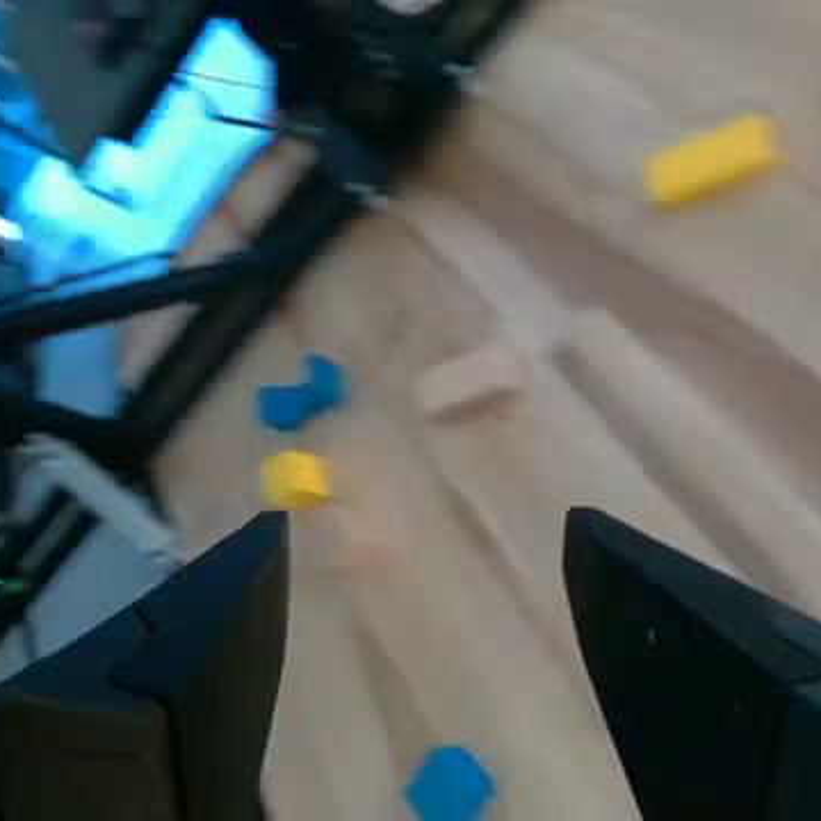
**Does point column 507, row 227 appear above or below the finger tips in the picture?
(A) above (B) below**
A

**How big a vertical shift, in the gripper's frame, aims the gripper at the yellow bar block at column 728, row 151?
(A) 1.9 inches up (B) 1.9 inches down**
A

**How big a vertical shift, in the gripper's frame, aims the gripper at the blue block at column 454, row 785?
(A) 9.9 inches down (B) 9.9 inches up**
A

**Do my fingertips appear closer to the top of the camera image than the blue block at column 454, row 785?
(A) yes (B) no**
A

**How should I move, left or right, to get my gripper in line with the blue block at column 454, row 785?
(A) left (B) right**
B

